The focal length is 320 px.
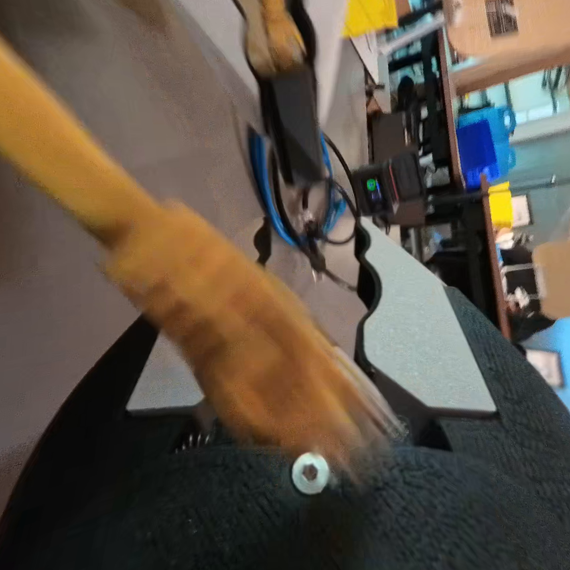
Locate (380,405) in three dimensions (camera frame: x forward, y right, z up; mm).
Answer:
(66, 19, -23)

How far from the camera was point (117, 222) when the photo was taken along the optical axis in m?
0.063

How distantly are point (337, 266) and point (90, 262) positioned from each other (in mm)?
284

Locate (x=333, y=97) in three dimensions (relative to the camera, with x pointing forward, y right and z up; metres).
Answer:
(0.426, 0.070, 0.268)

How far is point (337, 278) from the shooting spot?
0.378 m

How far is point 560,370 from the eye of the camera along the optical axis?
2028 millimetres

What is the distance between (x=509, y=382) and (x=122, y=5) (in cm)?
25.8

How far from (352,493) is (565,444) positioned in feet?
0.132

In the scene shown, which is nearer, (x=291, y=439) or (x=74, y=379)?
(x=291, y=439)

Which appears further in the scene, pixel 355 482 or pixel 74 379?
pixel 74 379

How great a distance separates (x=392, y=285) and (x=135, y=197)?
0.227 ft

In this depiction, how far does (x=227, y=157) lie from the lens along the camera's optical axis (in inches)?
9.74

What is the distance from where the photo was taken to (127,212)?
2.51 inches

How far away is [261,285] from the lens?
0.218 feet

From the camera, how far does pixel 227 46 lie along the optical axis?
0.389 feet

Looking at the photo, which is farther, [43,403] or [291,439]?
[43,403]

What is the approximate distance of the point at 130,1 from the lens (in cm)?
18.4

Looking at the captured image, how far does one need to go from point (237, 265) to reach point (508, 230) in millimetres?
2400

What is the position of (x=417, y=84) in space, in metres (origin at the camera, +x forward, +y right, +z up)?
(2.424, 1.114, 1.680)

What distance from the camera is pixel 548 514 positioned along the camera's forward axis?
49 mm
